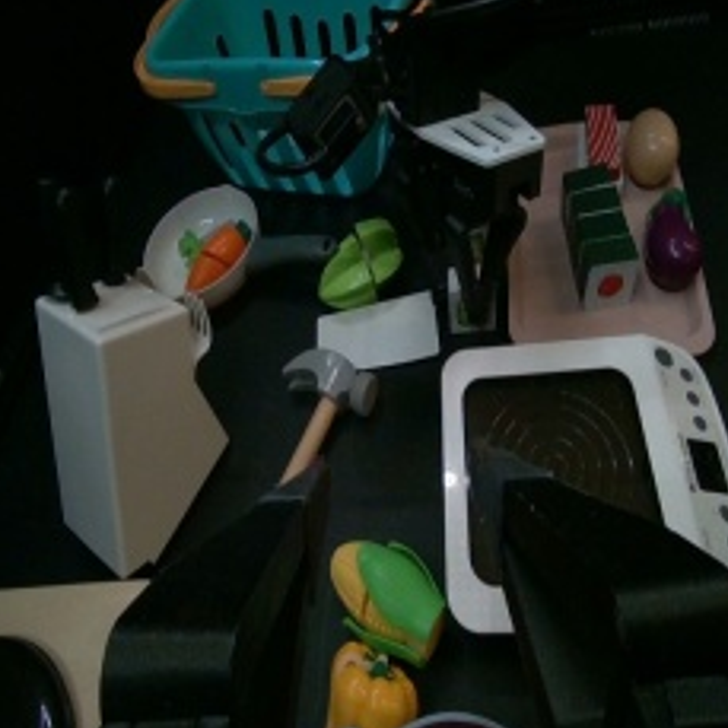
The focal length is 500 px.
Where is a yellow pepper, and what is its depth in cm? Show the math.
Position in the image: (370, 694)
Opposite edges: (333, 701), (415, 713)
Apparent size = √((415 - 333)² + (713 - 701)²) = 83 px
Real size ≈ 4.2 cm
Depth = focal length · real size / apparent size = 500 · 4.2 / 83 = 25.3 cm
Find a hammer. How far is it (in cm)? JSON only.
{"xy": [329, 373], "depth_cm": 36.6}
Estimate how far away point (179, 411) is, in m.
0.331
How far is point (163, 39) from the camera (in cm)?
46.4
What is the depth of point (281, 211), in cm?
48.8
